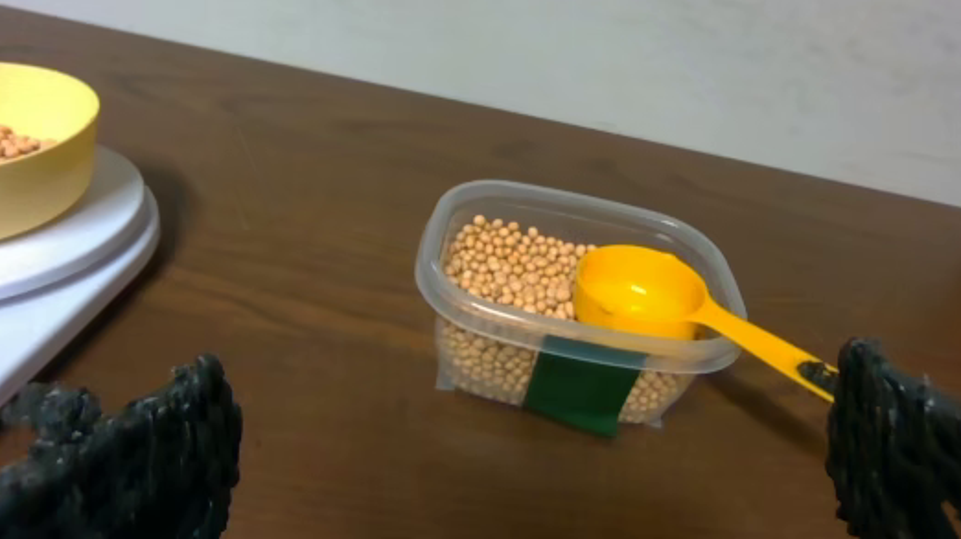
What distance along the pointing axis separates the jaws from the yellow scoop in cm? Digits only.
17.8
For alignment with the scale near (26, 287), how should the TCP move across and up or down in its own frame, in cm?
left by 21.9 and down by 7.0
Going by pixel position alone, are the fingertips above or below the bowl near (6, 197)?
below
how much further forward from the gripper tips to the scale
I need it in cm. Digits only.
14.8
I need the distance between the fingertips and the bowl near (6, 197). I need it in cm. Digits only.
27.1
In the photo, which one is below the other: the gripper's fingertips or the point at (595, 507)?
the point at (595, 507)
